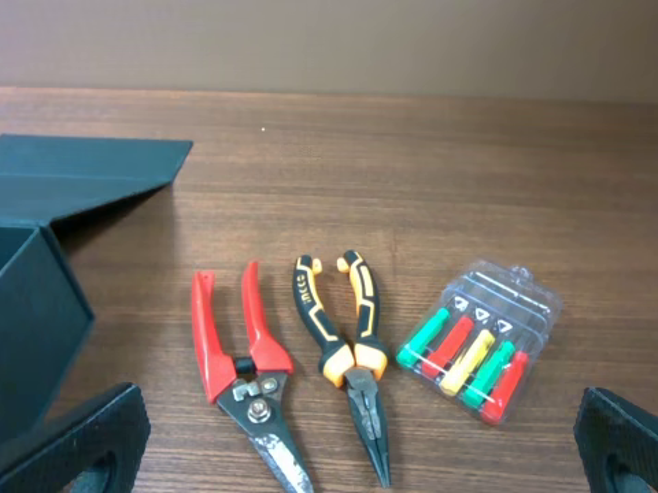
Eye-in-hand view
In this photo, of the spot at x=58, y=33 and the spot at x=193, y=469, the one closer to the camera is the spot at x=193, y=469.
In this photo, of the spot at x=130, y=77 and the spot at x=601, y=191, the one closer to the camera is the spot at x=601, y=191.
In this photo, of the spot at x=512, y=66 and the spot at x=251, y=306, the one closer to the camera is the spot at x=251, y=306.
